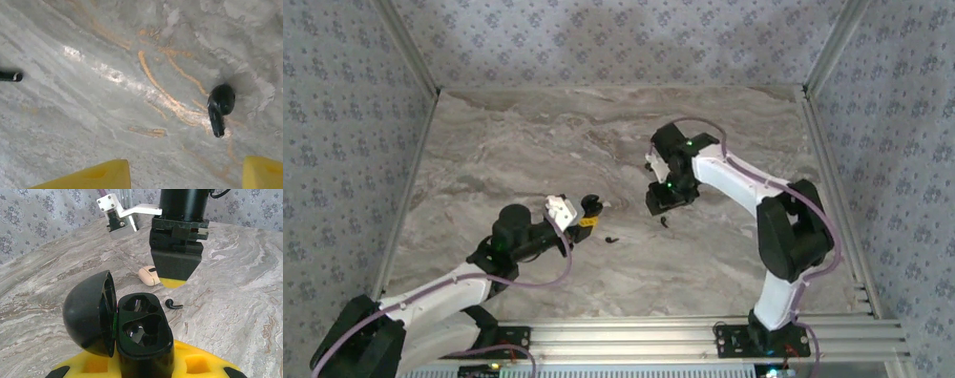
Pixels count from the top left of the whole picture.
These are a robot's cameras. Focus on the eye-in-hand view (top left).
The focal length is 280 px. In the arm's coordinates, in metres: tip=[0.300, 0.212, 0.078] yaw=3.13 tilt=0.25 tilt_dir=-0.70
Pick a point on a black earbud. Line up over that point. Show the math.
Black earbud: pixel (220, 104)
Where the gripper would land: (206, 100)
Offset right in the image ≈ 0.008 m
Offset up in the image ≈ 0.001 m
Image right, in the arm's axes = (cos(yaw), sin(yaw)) = (cos(3.13), sin(3.13)) = (-1.000, 0.012)
Image up, in the arm's axes = (-sin(yaw), cos(yaw)) = (-0.012, -1.000)
Move = offset right × image right + offset up × image up = 0.008 × (-1.000, 0.012) + 0.001 × (-0.012, -1.000) = (-0.008, -0.001) m
New position = tip + move = (0.300, 0.212) + (-0.008, -0.001) = (0.292, 0.211) m
Distance to move = √((-0.008)² + (-0.001)²) = 0.008 m
Lined up already (within 0.02 m)? 0.008 < 0.02, so yes
